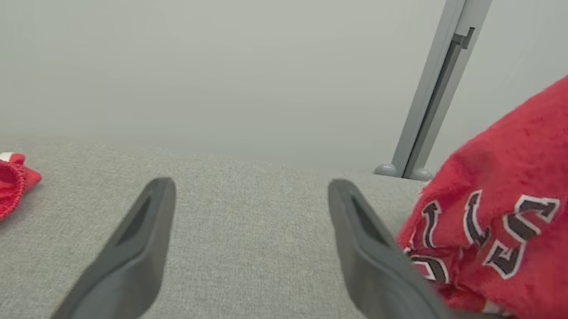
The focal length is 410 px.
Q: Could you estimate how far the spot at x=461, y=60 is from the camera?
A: 67.6 cm.
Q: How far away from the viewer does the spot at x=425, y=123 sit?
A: 74.0 cm.
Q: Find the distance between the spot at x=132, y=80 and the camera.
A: 68.5 cm.
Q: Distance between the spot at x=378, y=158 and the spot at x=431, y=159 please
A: 10.1 cm.
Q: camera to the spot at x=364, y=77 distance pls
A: 68.5 cm.
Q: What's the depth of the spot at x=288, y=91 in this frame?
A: 69.6 cm.
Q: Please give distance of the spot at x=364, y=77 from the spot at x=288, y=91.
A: 12.9 cm.
